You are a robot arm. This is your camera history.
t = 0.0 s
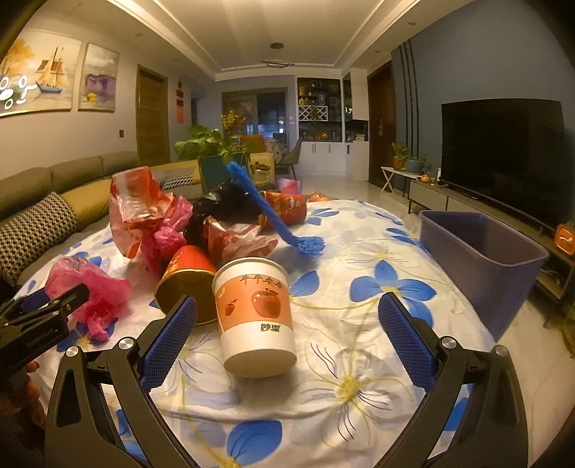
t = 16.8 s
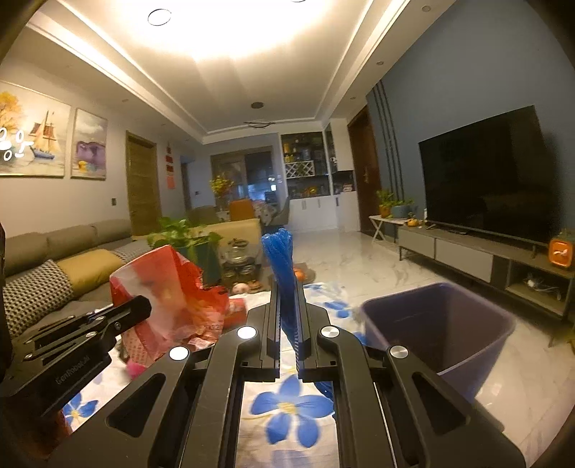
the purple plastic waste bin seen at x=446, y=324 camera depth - 36.1 cm
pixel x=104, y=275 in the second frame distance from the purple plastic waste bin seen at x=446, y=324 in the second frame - 202.0 cm
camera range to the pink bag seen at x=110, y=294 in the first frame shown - 18.5 cm
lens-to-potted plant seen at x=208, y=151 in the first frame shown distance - 64.1 cm
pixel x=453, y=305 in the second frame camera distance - 35.1 cm
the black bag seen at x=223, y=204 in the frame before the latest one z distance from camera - 24.5 cm
